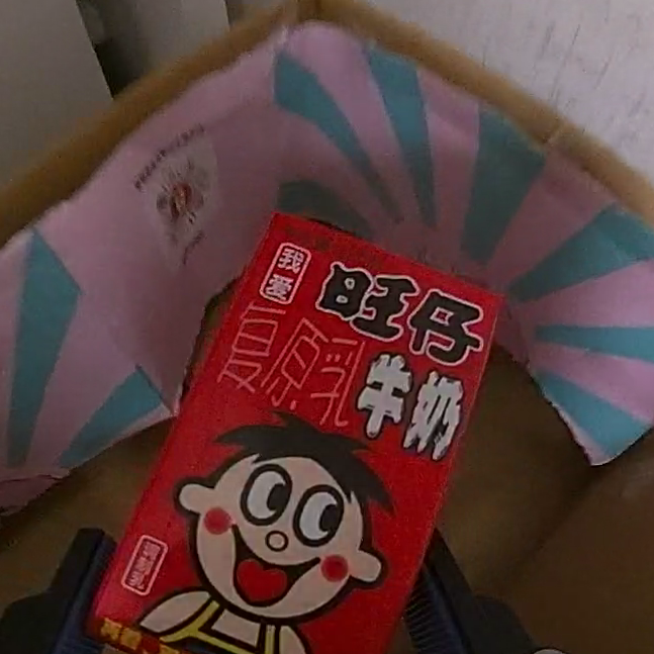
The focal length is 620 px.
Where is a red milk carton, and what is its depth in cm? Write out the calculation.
Position in the image: (268, 556)
Edge pixels: (176, 421), (433, 524)
Size in pixels = √((433 - 176)² + (524 - 421)²) = 277 px
Actual size ≈ 3.9 cm
Depth = focal length · actual size / size in pixels = 620 · 3.9 / 277 = 8.7 cm
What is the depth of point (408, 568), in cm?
8.1
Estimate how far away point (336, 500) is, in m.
0.084
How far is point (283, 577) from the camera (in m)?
0.082
